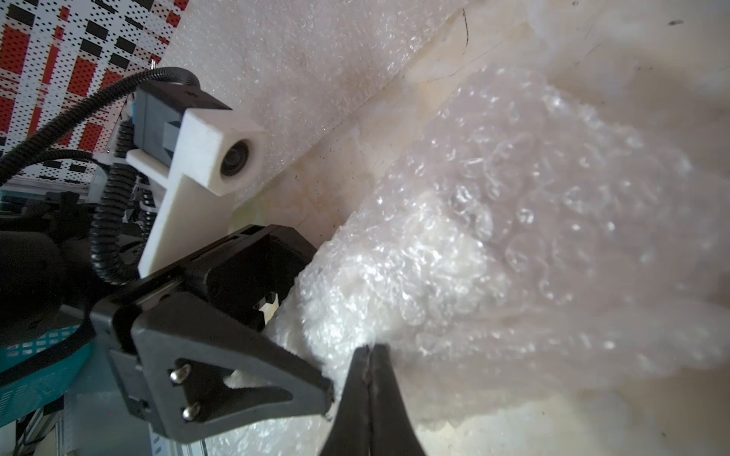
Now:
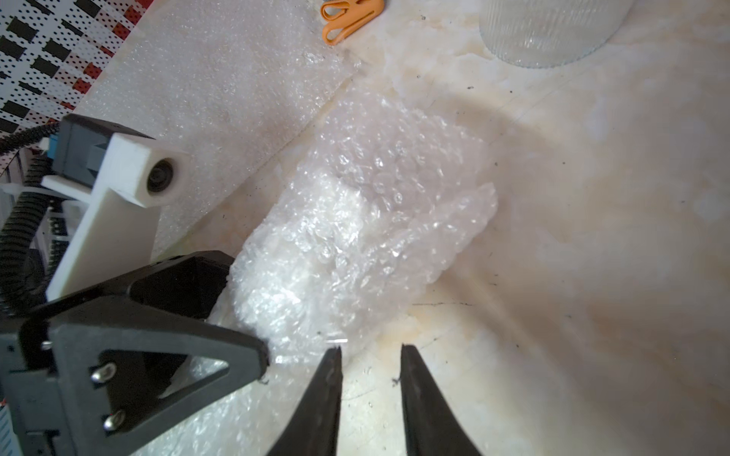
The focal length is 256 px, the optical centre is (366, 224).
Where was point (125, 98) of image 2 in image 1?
[208, 35]
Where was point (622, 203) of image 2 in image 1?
out of view
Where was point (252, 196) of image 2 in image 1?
[326, 160]
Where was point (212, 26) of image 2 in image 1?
out of view
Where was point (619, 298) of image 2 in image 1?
out of view
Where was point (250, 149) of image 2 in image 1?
[326, 103]
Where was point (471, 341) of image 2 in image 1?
[586, 401]
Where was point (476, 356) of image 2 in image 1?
[589, 421]
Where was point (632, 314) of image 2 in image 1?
out of view
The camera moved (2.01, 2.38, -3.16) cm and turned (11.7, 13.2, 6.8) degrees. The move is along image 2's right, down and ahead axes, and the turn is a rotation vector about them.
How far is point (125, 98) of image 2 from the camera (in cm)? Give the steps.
In image 1: (208, 35)
Lens distortion: small, but non-square pixels can throw off triangulation
Depth ≈ 34.0 cm
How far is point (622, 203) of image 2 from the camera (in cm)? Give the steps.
In image 1: out of view, so can't triangulate
Depth ≈ 14.2 cm
